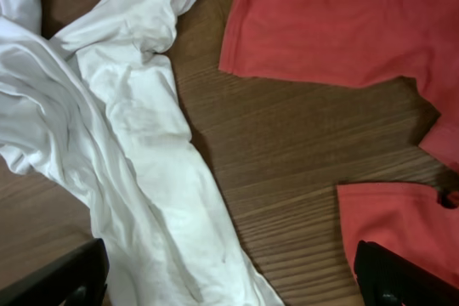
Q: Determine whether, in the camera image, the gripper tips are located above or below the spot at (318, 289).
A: above
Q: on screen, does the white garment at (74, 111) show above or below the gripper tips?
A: above
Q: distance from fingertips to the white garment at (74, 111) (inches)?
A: 11.8
